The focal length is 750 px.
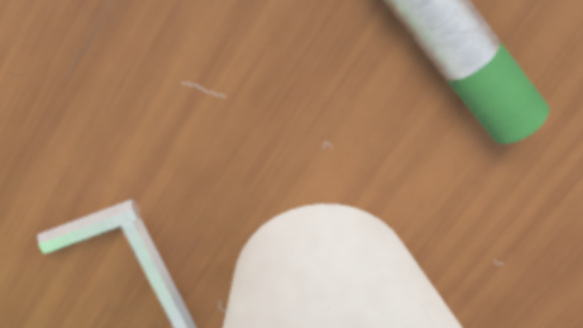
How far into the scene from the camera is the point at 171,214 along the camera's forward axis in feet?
0.627

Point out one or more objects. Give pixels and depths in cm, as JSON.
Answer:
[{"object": "battery", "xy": [458, 41], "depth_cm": 16.3}, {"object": "hex key", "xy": [150, 267], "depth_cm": 19.1}]

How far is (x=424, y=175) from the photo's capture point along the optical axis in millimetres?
192

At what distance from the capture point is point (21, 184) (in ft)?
0.605

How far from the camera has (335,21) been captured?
0.569 feet

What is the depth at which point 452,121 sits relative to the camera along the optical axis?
0.186m

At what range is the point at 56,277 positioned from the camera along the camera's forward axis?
7.74 inches

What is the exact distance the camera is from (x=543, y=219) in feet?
0.656

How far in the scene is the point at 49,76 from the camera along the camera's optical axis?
173mm

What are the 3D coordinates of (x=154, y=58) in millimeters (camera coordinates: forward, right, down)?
(173, -33, -25)
